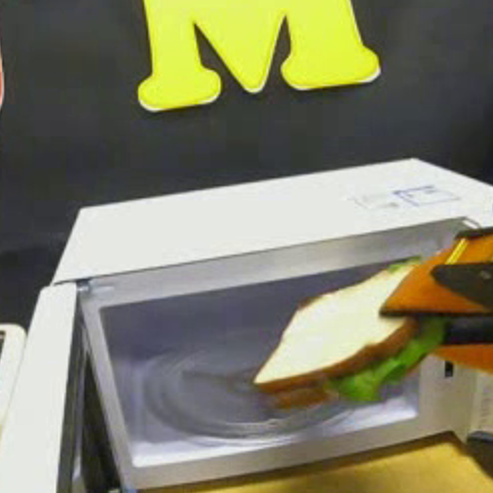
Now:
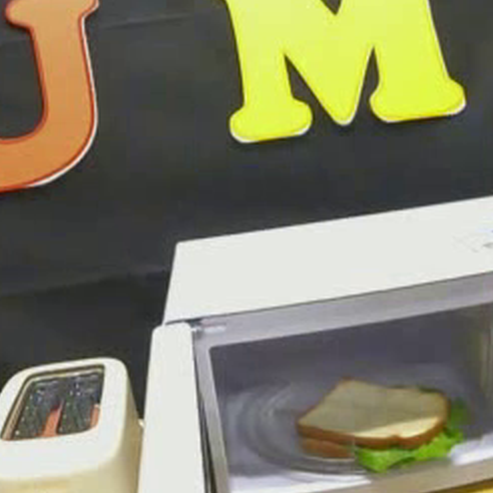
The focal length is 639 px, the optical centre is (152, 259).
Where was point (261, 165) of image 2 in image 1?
[170, 134]
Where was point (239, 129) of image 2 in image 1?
[147, 97]
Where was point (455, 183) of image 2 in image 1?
[370, 151]
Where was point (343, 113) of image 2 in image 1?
[254, 81]
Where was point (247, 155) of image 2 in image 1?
[156, 124]
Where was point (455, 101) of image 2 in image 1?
[370, 69]
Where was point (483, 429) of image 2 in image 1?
[389, 394]
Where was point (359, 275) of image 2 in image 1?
[249, 237]
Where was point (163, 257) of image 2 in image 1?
[66, 225]
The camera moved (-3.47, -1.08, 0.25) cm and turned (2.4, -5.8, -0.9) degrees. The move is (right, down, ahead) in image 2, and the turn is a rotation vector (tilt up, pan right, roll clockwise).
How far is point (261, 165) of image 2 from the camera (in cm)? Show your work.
Same point in image 1: (170, 134)
Lens distortion: too large to triangulate
Depth ≈ 80.6 cm
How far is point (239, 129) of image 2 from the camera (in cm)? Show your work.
Same point in image 1: (147, 97)
Lens distortion: too large to triangulate
Depth ≈ 79.8 cm
